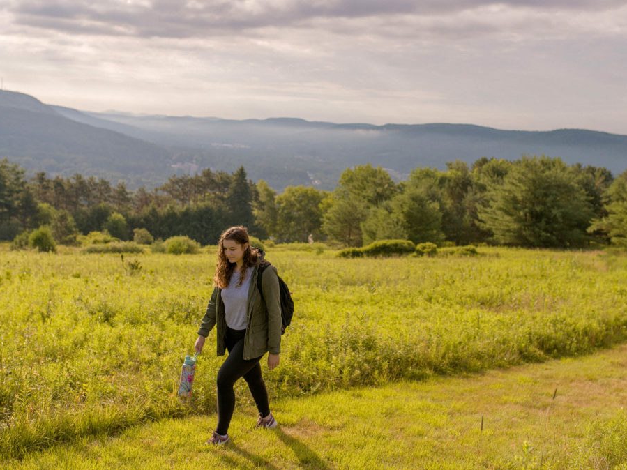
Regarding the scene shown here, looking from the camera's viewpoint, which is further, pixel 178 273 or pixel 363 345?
pixel 178 273

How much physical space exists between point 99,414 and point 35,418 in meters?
0.61

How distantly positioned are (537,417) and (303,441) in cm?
329

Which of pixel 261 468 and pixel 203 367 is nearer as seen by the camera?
pixel 261 468

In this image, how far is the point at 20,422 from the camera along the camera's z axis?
4706 millimetres

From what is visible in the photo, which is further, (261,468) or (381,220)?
(381,220)

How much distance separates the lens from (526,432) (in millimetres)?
5389

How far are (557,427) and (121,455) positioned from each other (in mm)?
5163

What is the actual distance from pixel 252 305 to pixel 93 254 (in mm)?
26497

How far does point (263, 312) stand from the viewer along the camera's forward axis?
4.63 meters

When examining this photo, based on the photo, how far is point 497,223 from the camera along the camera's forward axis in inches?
1582

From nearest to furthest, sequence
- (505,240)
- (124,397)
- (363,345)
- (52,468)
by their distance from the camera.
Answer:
(52,468) → (124,397) → (363,345) → (505,240)

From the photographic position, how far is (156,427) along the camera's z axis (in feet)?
17.0

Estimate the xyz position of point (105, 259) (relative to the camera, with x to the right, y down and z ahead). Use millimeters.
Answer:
(-9349, 1089, 20505)

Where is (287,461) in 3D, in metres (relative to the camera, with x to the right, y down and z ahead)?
(-0.26, 2.32, 4.59)

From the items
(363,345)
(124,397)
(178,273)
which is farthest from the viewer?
(178,273)

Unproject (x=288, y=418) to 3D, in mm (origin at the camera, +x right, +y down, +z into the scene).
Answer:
(-306, 2266, 5552)

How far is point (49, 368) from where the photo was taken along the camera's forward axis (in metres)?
5.98

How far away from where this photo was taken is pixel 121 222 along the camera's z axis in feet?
258

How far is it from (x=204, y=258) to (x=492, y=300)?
52.6 feet

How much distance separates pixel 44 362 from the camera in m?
6.56

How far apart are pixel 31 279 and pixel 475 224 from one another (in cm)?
4898

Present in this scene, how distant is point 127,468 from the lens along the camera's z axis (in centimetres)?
423
